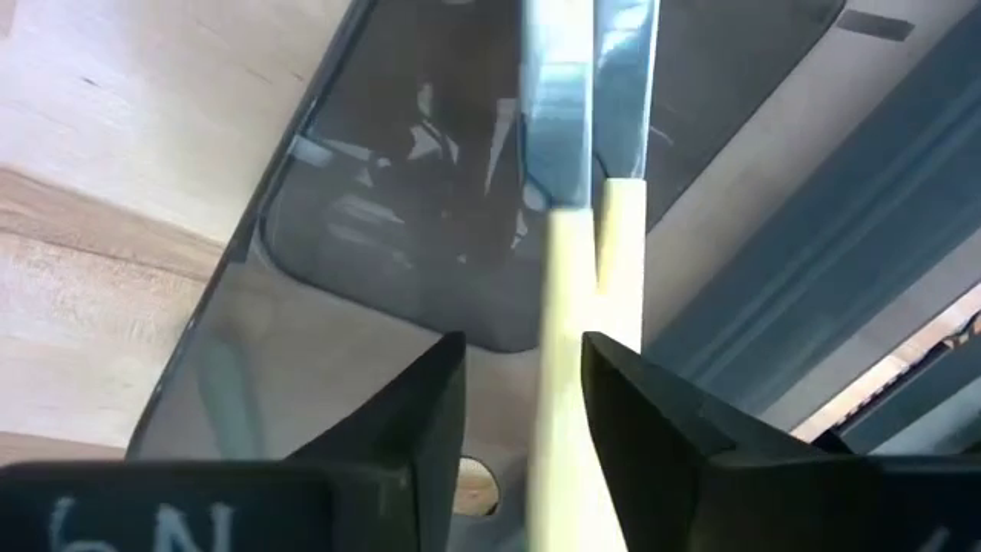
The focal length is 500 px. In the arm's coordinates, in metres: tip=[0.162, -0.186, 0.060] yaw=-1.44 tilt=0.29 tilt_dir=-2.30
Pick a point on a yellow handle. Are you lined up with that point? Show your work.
Yellow handle: at (566, 353)
Spot straight below the gripper: (479, 211)
Gap right in the picture: about 0.011 m
Gap up in the picture: about -0.009 m
Picture right, in the arm's axes = (cos(yaw), sin(yaw)) = (cos(-1.44), sin(-1.44)) = (0.130, -0.991)
Picture up, in the arm's axes = (-sin(yaw), cos(yaw)) = (0.991, 0.130)
Move = gap right * picture right + gap up * picture up = 0.011 * (0.130, -0.991) + (-0.009) * (0.991, 0.130) = (-0.007, -0.012) m
New position = tip + move = (0.162, -0.186) + (-0.007, -0.012) = (0.155, -0.198) m
Length of the move = sqrt((-0.007)^2 + (-0.012)^2) = 0.014 m
Lined up (within 0.02 m)? 0.014 < 0.02, so yes
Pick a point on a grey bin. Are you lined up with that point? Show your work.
Grey bin: at (383, 169)
Spot straight below the gripper: (479, 211)
Gap right in the picture: about -0.030 m
Gap up in the picture: about 0.018 m
Picture right, in the arm's axes = (cos(yaw), sin(yaw)) = (cos(-1.44), sin(-1.44)) = (0.130, -0.991)
Picture up, in the arm's axes = (-sin(yaw), cos(yaw)) = (0.991, 0.130)
Move = gap right * picture right + gap up * picture up = -0.030 * (0.130, -0.991) + 0.018 * (0.991, 0.130) = (0.014, 0.032) m
New position = tip + move = (0.162, -0.186) + (0.014, 0.032) = (0.176, -0.154) m
Length of the move = sqrt(0.014^2 + 0.032^2) = 0.035 m
Lined up (within 0.02 m)? 0.035 >= 0.02, so no
